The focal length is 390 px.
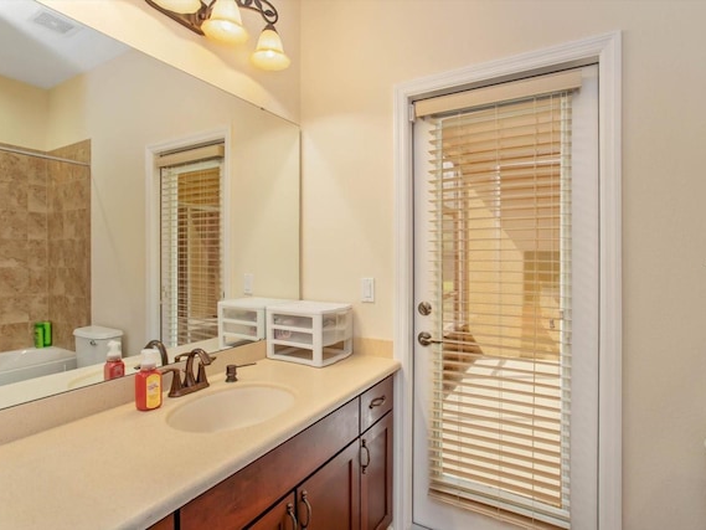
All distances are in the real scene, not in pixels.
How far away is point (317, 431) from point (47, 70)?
134cm

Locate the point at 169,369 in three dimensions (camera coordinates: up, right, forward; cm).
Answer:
(-35, -61, 130)

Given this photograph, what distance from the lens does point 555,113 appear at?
1.52 m

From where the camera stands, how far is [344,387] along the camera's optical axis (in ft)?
4.58

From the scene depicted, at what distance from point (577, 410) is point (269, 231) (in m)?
1.53

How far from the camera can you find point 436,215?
5.76 feet

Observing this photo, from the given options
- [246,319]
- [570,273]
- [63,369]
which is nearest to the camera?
[63,369]

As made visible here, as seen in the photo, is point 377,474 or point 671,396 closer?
point 671,396

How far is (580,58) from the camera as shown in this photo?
1436mm

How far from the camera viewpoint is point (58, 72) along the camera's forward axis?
1.15 meters

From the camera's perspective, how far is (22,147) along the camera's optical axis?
42.2 inches

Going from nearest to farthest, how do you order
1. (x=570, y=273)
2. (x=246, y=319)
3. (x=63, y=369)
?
(x=63, y=369)
(x=570, y=273)
(x=246, y=319)

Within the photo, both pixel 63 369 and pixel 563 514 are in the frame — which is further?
pixel 563 514

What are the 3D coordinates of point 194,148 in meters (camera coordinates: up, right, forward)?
(0.47, -0.64, 1.57)

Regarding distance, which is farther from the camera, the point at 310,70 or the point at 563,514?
the point at 310,70

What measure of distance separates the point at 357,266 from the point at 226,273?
0.61 m

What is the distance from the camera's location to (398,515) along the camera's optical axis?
1.76 metres

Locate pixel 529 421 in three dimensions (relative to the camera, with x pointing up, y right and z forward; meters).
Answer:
(-0.63, 0.71, 1.56)

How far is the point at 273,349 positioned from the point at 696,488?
1.64 metres

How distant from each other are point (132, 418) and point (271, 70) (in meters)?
1.48

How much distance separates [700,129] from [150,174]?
1.86 metres

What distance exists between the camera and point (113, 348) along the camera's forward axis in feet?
4.15

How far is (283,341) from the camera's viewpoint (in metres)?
1.77
